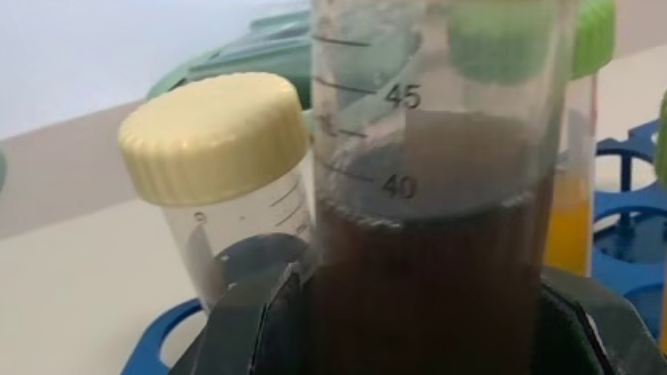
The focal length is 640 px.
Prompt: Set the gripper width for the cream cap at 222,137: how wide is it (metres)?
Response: Maybe 0.033 metres.

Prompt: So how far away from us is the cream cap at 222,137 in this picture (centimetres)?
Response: About 11.1 centimetres from the camera.

